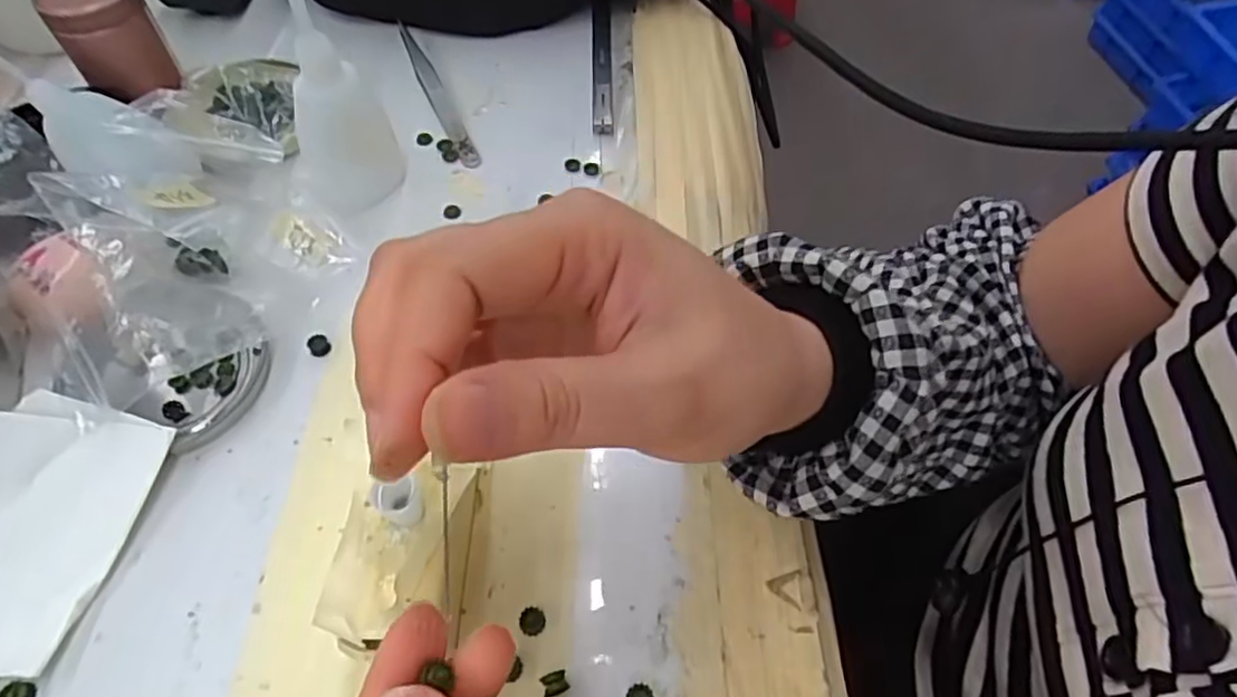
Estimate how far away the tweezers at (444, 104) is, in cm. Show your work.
Edge pixels: (401, 23), (476, 167)
Real span across the view ≈ 9.1 cm
Apparent span = √((476 - 401)² + (167 - 23)²) = 162 px
Focal length ≈ 710 px
Distance = focal length · real span / apparent span = 710 · 9.1 / 162 = 39.9 cm
